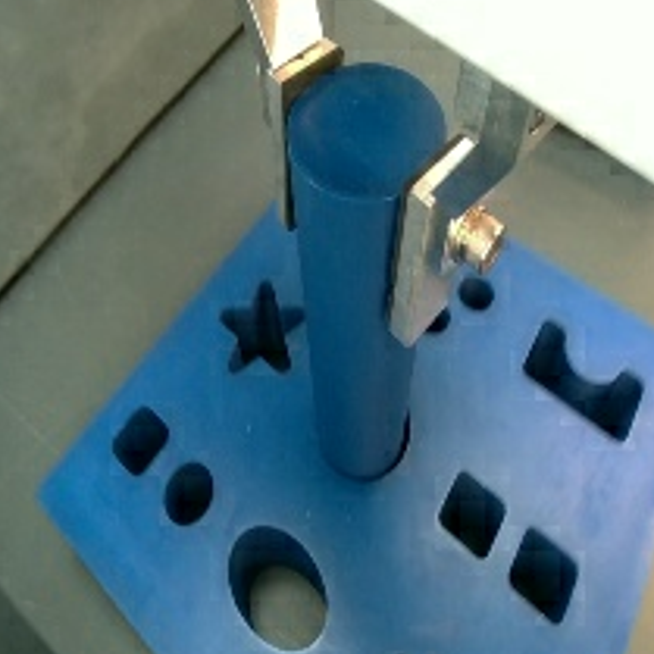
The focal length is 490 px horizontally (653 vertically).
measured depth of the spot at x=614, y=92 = 6.7 centimeters
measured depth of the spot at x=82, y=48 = 37.6 centimeters
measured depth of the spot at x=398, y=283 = 12.9 centimeters
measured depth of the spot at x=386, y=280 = 13.5 centimeters
